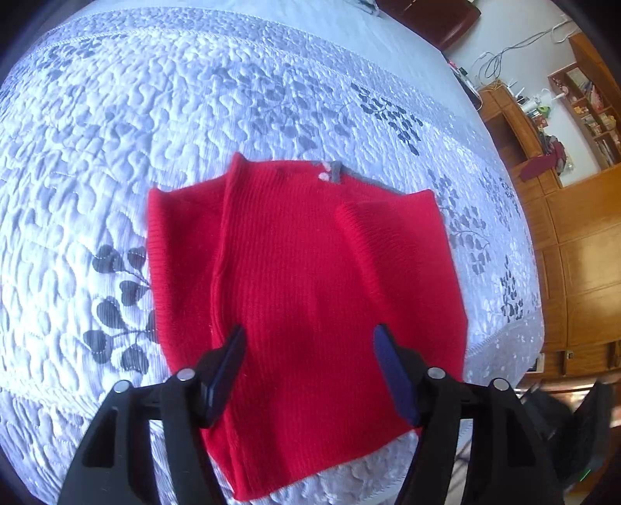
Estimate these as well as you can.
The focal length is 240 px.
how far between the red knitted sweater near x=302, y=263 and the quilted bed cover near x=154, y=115 about 21.8cm
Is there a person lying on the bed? No, there is no person lying on the bed.
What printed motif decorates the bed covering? Leafy sprigs
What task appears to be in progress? Folding a garment
